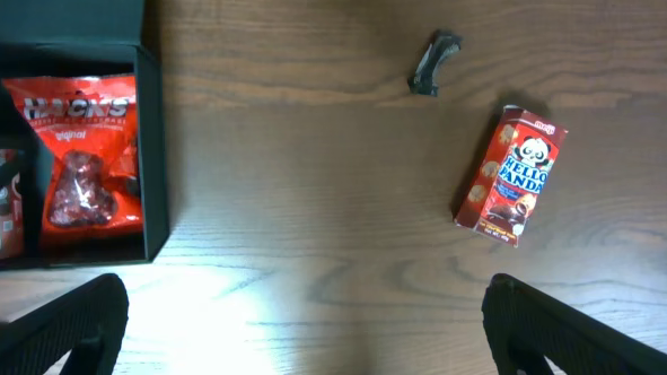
Which edge of the photo, right or left, is the red foil snack bag at pixel (77, 110) farther from? -> right
If the hand sits mid-frame, which side of it, left or right, has less room to spare because of the Hello Panda box at pixel (508, 182)? -> right
